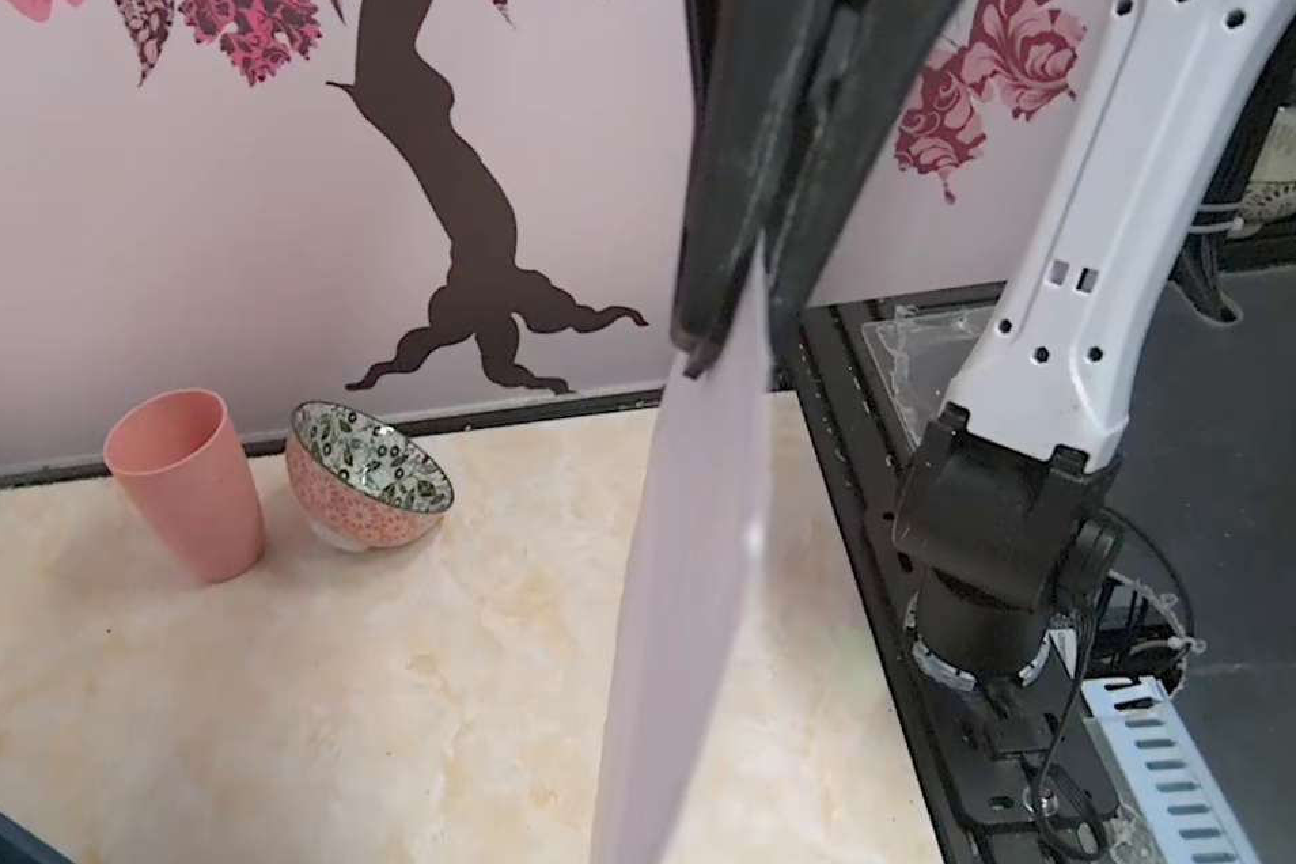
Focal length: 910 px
### If every pixel's y were replaced by height minus y, which side would the pink cup land on, right or left?
(A) right
(B) left
(B) left

### If the image were rotated 180 degrees, which side would the pink cup be on, left or right?
(A) left
(B) right
(B) right

